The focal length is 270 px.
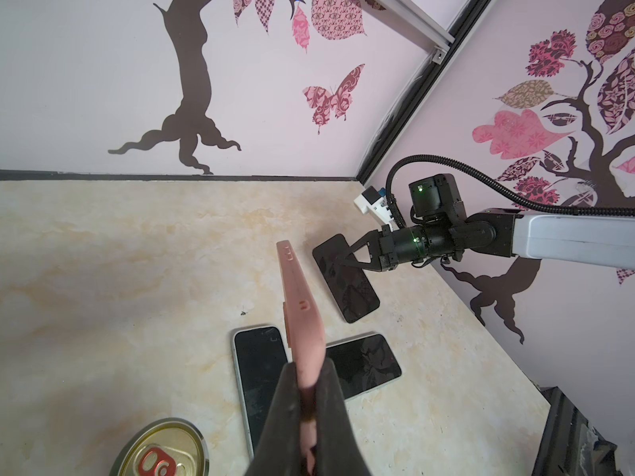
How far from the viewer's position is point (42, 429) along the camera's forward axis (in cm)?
23.8

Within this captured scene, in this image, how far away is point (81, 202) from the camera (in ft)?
1.272

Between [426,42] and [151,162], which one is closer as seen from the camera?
[151,162]

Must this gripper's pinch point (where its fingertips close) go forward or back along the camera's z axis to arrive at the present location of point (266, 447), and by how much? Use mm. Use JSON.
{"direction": "back", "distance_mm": 36}

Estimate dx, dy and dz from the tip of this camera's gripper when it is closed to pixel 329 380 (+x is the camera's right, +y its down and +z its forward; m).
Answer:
(0.009, -0.007, -0.014)

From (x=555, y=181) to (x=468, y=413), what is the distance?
0.507 metres

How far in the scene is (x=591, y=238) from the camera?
0.342m

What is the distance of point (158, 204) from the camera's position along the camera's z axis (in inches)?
17.94

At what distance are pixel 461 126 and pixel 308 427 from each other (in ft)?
2.788

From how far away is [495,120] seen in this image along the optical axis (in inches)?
27.11

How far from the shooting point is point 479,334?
0.669 meters

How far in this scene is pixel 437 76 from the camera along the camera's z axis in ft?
2.494

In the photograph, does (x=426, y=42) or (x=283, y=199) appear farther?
(x=426, y=42)

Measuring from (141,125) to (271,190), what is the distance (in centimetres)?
28.7

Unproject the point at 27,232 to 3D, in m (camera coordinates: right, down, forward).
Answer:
(-0.380, -0.007, 0.327)

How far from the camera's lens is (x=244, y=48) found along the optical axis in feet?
1.525

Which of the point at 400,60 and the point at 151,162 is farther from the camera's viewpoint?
the point at 400,60

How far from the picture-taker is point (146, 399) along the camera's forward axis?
287mm

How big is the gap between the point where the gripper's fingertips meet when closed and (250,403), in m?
0.279

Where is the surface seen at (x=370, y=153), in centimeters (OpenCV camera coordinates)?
(18.3, -27.7, 92.9)

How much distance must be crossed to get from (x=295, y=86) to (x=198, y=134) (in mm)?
236

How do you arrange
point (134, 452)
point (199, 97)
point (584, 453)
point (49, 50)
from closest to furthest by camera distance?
1. point (134, 452)
2. point (49, 50)
3. point (199, 97)
4. point (584, 453)

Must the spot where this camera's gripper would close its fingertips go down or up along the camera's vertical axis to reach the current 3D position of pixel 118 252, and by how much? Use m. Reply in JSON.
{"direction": "up", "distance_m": 0.028}

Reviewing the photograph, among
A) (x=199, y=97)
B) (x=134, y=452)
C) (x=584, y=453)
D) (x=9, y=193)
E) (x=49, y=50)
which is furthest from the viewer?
(x=584, y=453)

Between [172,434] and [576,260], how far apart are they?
47.4 centimetres

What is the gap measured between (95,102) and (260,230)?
0.330 meters

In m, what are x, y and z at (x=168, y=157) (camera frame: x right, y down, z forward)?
(-0.303, -0.153, 0.515)
